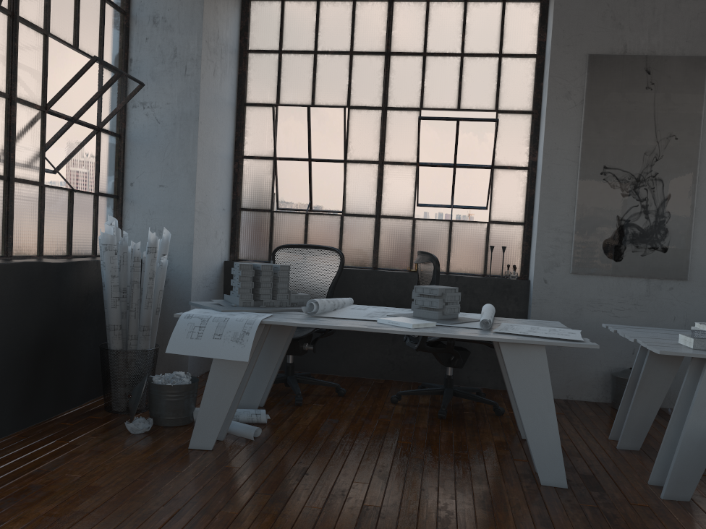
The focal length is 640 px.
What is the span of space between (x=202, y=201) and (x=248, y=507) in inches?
112

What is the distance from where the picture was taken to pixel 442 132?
5117 mm

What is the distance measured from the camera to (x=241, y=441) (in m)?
3.42

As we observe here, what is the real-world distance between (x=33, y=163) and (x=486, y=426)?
319 cm

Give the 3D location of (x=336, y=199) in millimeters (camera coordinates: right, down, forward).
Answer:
(-148, -568, 5598)

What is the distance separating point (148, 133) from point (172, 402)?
2.19 meters

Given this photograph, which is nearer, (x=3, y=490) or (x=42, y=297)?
(x=3, y=490)

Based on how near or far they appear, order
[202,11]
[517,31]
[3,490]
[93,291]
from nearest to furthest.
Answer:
[3,490]
[93,291]
[202,11]
[517,31]

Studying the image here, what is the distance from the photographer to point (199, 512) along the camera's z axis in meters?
2.51

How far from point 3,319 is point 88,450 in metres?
0.79

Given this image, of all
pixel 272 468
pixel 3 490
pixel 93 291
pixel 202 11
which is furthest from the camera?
pixel 202 11

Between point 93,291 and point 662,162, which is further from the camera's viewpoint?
point 662,162

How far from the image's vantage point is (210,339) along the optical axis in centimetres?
306

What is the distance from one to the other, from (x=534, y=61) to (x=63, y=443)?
4.37 meters

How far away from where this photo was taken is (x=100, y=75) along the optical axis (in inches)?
159

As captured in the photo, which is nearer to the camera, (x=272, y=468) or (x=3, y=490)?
(x=3, y=490)

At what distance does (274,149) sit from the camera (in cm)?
551

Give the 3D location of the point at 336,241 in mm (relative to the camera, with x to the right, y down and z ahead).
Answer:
(-145, -200, 5486)

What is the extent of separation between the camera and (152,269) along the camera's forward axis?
150 inches

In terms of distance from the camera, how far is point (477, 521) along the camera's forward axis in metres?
2.57

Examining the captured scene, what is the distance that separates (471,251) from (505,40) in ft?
5.65

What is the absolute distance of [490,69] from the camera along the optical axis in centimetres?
528

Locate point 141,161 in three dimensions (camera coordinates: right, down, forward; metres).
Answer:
(-1.58, -0.77, 4.82)
